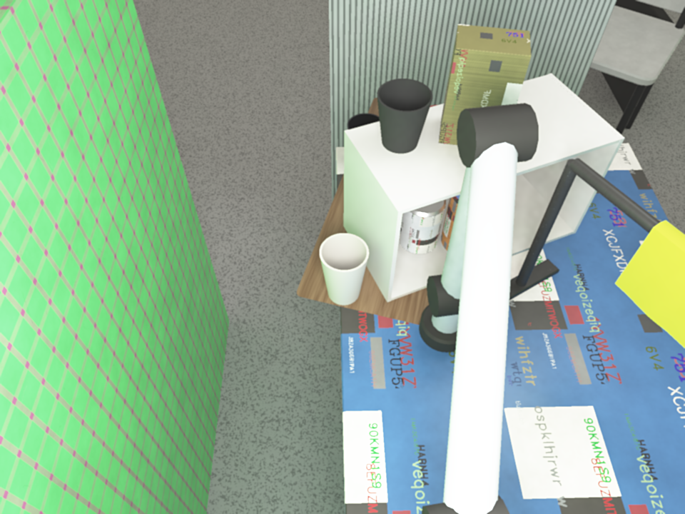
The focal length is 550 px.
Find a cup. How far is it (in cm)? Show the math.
Location: (344, 258)
Endpoints: (344, 233), (344, 304)
Size in pixels = 304 - 233 = 71 px
Actual size: about 12.3 cm
Distance from the camera = focal length * actual size / size in pixels = 550 * 12.3 / 71 = 95.3 cm
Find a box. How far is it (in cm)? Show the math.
Location: (483, 72)
Endpoints: (448, 80), (519, 93)
Size in pixels = sqrt((519 - 448)^2 + (93 - 80)^2) = 72 px
Actual size: about 10.0 cm
Distance from the camera = focal length * actual size / size in pixels = 550 * 10.0 / 72 = 76.4 cm
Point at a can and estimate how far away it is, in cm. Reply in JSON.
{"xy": [422, 228], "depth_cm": 95.6}
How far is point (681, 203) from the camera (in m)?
2.115
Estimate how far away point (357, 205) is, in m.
0.943
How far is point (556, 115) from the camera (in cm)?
91.3
